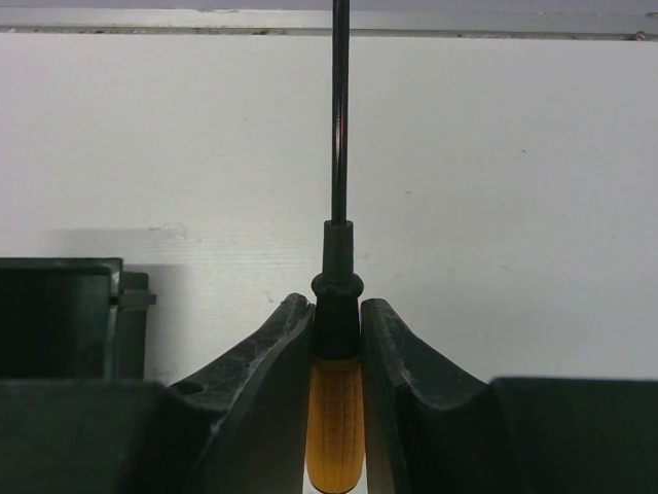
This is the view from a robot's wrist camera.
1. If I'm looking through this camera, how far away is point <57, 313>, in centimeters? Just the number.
43.7
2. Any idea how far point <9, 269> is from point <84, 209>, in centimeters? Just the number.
10.0
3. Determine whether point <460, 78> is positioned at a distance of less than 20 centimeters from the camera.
No
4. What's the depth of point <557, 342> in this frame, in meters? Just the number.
0.428
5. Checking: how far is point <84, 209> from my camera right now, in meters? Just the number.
0.452
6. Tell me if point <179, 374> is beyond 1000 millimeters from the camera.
No
